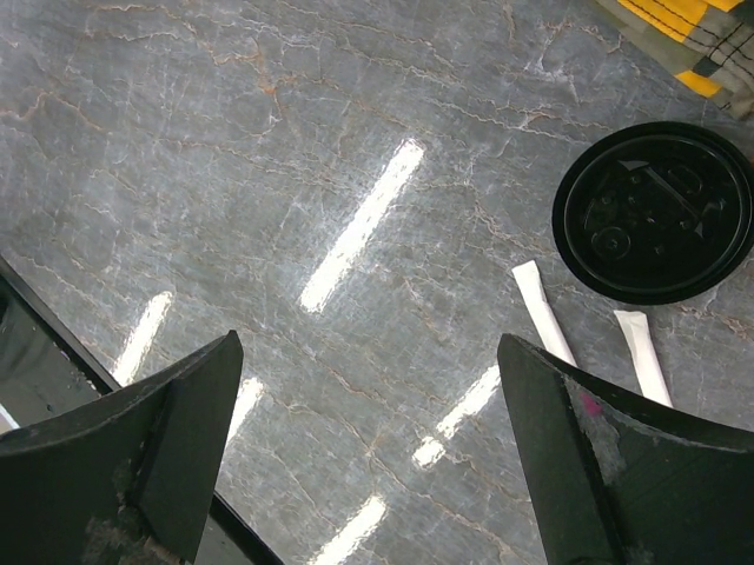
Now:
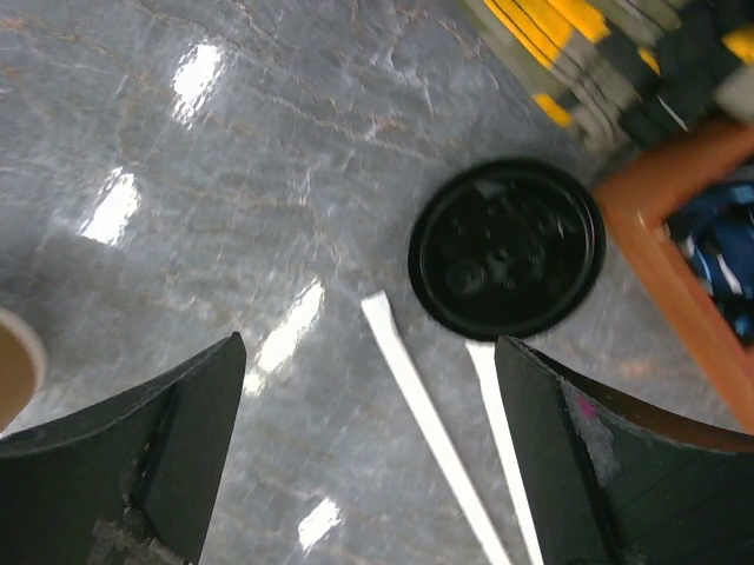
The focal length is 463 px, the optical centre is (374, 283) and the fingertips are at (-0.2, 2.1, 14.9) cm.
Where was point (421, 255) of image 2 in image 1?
[566, 224]
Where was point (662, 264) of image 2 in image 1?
out of view
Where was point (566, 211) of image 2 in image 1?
[716, 173]
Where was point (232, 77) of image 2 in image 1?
[418, 93]
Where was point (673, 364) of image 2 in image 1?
out of view
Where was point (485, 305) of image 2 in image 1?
[635, 270]
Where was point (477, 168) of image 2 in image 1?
[614, 136]
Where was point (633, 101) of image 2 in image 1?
out of view
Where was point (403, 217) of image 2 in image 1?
[552, 192]
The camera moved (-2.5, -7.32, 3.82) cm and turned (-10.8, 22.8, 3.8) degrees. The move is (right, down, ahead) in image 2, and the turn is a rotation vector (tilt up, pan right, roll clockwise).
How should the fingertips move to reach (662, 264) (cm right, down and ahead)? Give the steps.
In image 1: out of view, so can't triangulate
Depth by eye: about 19.3 cm
Right of the camera: about 12.2 cm
Down from the camera: about -0.8 cm
Offset = (right, down, depth) - fingertips = (12.2, -0.8, 19.3) - (-0.2, 2.1, 14.9) = (12.4, -2.9, 4.4) cm
If I closed now, would that point be between the fingertips? no
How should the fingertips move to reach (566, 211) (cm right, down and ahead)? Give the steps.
In image 1: (716, 173)
Lens distortion: small
Corrected for the turn = (716, 173) rotated by (10.8, -22.8, -3.8) degrees = (489, 89)
Shift in y = 89 - 211 = -122 px
Pixels from centre = 89 - 283 = -194 px
Depth = (focal length * move down - pixels from centre * move ahead) / shift = (463 * (-7.32) - (-194) * 3.82) / (-122) = (-3389.16 - (-741.08)) / (-122) = -2648.08 / (-122) = 21.7 cm
Right of the camera = (x - centre x) * depth / focal length = (566 - 374) * 21.7 / 463 = 9.0 cm
Down from the camera = (y - centre y) * depth / focal length = (211 - 283) * 21.7 / 463 = -3.4 cm
Offset = (right, down, depth) - fingertips = (9.0, -3.4, 21.7) - (-0.2, 2.1, 14.9) = (9.2, -5.5, 6.8) cm
If I closed now, would that point be between the fingertips? no
